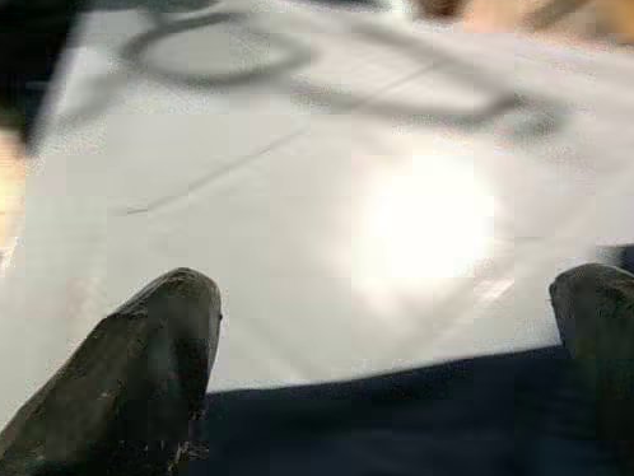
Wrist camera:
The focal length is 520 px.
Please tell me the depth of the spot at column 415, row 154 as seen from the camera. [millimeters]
252 millimeters
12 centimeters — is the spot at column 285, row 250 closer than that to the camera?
no
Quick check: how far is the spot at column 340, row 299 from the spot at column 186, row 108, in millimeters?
118 millimeters
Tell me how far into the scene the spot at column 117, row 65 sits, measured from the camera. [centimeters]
25.4 centimeters
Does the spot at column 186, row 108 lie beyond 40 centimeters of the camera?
no
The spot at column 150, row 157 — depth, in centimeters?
22.7 centimeters
